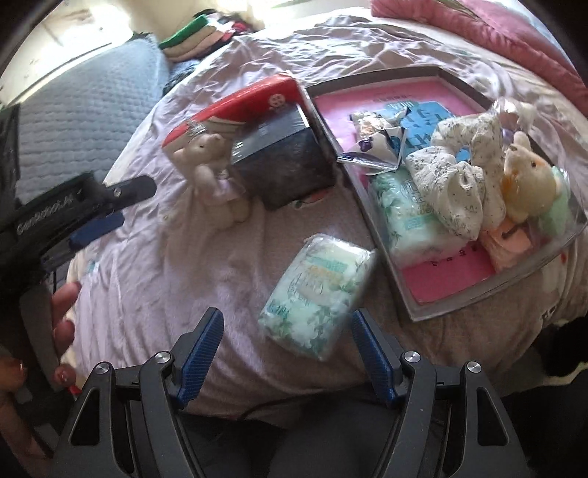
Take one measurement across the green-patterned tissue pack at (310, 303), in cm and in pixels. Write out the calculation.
Actual size ~ 7.8 cm
Endpoints: (286, 350), (344, 241)
Size in the image = sqrt((344 - 286)**2 + (350 - 241)**2) = 123 px
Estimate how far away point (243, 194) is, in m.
0.210
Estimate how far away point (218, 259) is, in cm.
20.6
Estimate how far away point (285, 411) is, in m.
0.163
